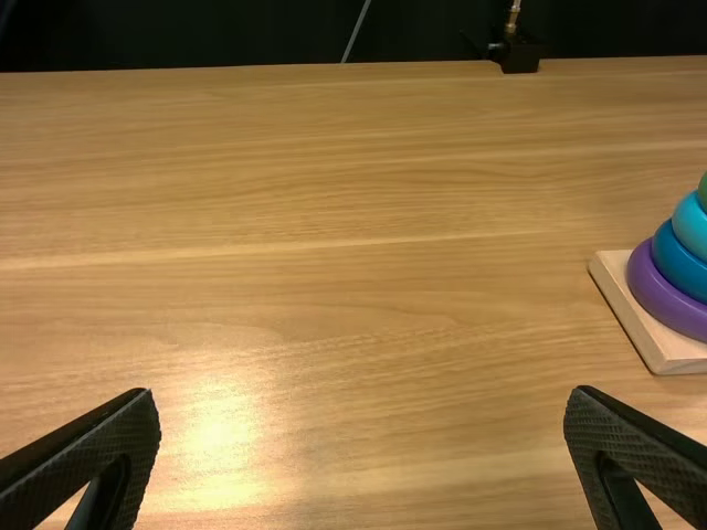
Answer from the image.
Input: What's the distance from my viewpoint to the point at (132, 139)?
A: 80 millimeters B: 240 millimeters C: 139 millimeters D: 415 millimeters
Output: D
Input: Camera-to-point at (447, 246) range?
A: 540 millimeters B: 311 millimeters
Output: B
Input: Estimate how far from the lens the point at (246, 486) is.
A: 194 millimeters B: 359 millimeters
Output: A
Input: checking depth order, the point at (91, 95) or the point at (180, 411) nearer the camera?
A: the point at (180, 411) B: the point at (91, 95)
Output: A
Input: Range to the point at (98, 304)?
A: 170 millimeters B: 269 millimeters C: 107 millimeters
Output: B
